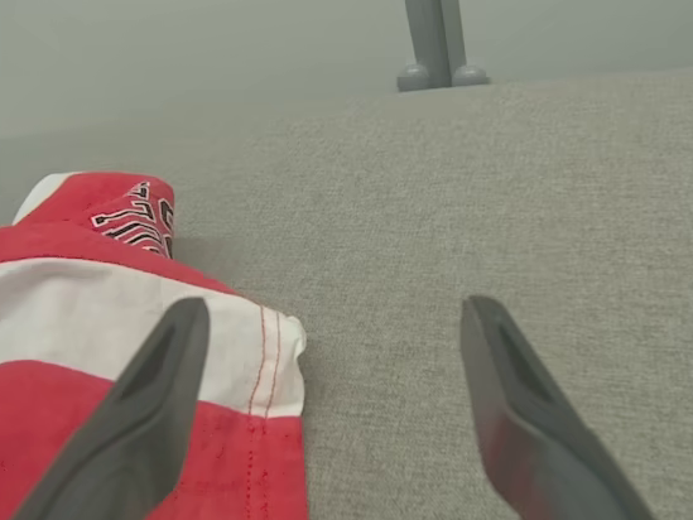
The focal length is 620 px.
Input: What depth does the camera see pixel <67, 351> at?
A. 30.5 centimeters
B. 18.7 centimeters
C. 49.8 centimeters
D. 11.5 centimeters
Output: B. 18.7 centimeters
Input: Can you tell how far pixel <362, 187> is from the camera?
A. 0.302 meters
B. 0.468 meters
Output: A. 0.302 meters
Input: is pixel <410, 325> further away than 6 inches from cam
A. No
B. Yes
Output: B. Yes
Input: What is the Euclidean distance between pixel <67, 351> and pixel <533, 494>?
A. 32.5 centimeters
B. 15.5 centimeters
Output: B. 15.5 centimeters
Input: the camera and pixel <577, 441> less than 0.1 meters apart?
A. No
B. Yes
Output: B. Yes
